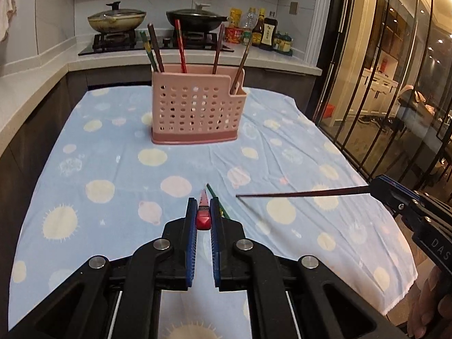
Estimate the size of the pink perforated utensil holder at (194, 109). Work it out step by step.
True span ≈ 17.8 cm
Opposite edges: (152, 104), (244, 104)
Span in pixels = 244 - 152 = 92 px
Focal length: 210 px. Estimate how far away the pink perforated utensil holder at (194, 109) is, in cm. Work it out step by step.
Distance from the camera = focal length · true span / span in pixels = 210 · 17.8 / 92 = 40.6 cm
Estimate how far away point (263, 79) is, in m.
1.005
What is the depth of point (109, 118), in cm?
46.2
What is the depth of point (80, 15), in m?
0.989
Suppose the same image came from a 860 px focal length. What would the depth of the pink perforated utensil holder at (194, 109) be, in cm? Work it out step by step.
Distance from the camera = focal length · true span / span in pixels = 860 · 17.8 / 92 = 166.4 cm
